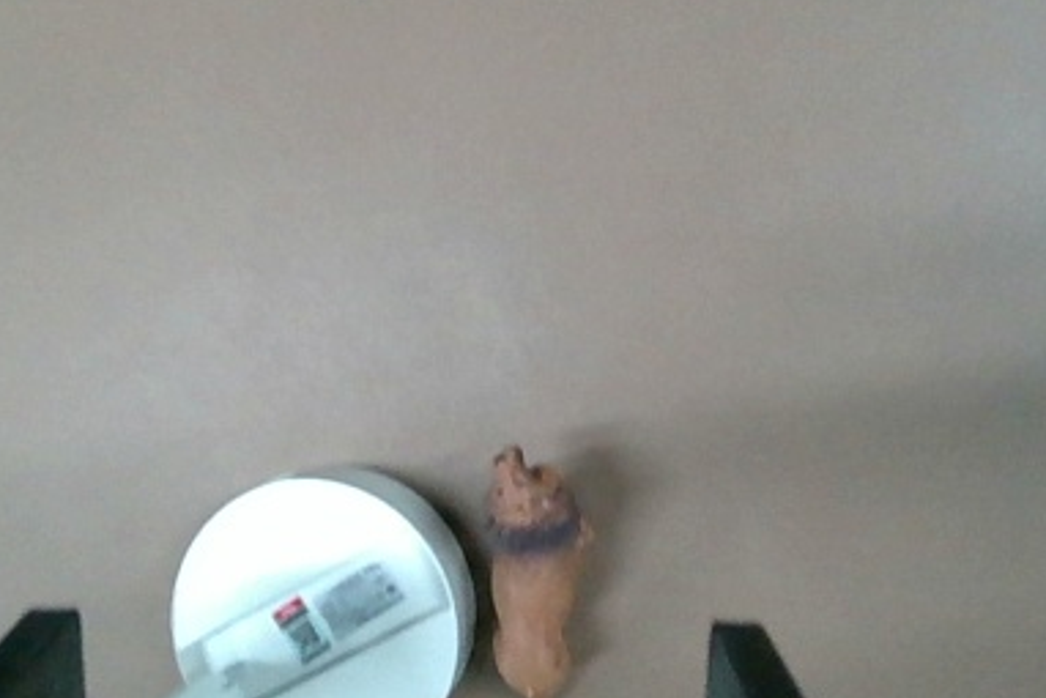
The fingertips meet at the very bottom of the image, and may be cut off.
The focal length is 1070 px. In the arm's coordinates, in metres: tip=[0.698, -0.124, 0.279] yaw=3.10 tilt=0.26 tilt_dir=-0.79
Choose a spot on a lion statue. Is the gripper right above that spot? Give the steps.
Lion statue: pixel (538, 600)
Spot straight below the gripper: (547, 509)
Gap right in the picture: about -0.007 m
Gap up in the picture: about -0.034 m
Picture right, in the arm's axes = (cos(yaw), sin(yaw)) = (cos(3.10), sin(3.10)) = (-0.999, 0.042)
Picture up, in the arm's axes = (-sin(yaw), cos(yaw)) = (-0.042, -0.999)
Move = gap right * picture right + gap up * picture up = -0.007 * (-0.999, 0.042) + (-0.034) * (-0.042, -0.999) = (0.008, 0.034) m
New position = tip + move = (0.698, -0.124) + (0.008, 0.034) = (0.706, -0.090) m
Length of the move = sqrt(0.008^2 + 0.034^2) = 0.035 m
Lined up (within 0.02 m)? 0.035 >= 0.02, so no
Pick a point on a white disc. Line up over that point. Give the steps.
White disc: pixel (324, 628)
Spot straight below the gripper: (547, 509)
Gap right in the picture: about -0.097 m
Gap up in the picture: about -0.054 m
Picture right, in the arm's axes = (cos(yaw), sin(yaw)) = (cos(3.10), sin(3.10)) = (-0.999, 0.042)
Picture up, in the arm's axes = (-sin(yaw), cos(yaw)) = (-0.042, -0.999)
Move = gap right * picture right + gap up * picture up = -0.097 * (-0.999, 0.042) + (-0.054) * (-0.042, -0.999) = (0.099, 0.050) m
New position = tip + move = (0.698, -0.124) + (0.099, 0.050) = (0.797, -0.074) m
Length of the move = sqrt(0.099^2 + 0.050^2) = 0.111 m
Lined up before the move (within 0.02 m)? 0.111 >= 0.02, so no
